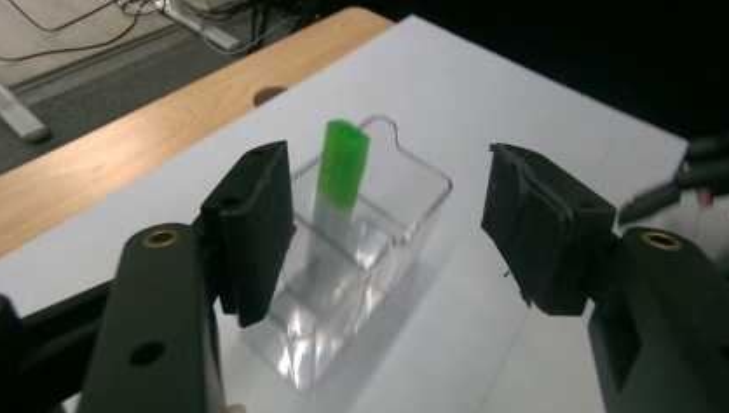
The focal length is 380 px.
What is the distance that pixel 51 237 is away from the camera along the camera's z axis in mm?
261

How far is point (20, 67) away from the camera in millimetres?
1291

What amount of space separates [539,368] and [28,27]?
6.471 feet

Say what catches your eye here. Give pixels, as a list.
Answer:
- green cap [344,162]

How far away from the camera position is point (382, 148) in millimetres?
224

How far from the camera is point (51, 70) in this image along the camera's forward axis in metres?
1.302

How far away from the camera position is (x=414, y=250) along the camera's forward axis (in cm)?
24.8

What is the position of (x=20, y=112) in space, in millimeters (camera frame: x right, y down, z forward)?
(-1060, -290, 1159)

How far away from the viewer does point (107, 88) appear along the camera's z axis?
1.283m

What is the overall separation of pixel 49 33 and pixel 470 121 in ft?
5.713

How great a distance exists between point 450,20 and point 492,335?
751 mm

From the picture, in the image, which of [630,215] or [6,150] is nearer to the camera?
[630,215]

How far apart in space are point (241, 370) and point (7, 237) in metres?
0.214

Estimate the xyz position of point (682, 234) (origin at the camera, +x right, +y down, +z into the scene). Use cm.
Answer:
(28.4, 2.5, 33.5)

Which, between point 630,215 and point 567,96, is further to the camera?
point 567,96

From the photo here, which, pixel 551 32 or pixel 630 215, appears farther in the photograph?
pixel 551 32

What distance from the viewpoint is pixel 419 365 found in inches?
9.30

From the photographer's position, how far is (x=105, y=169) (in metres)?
0.326
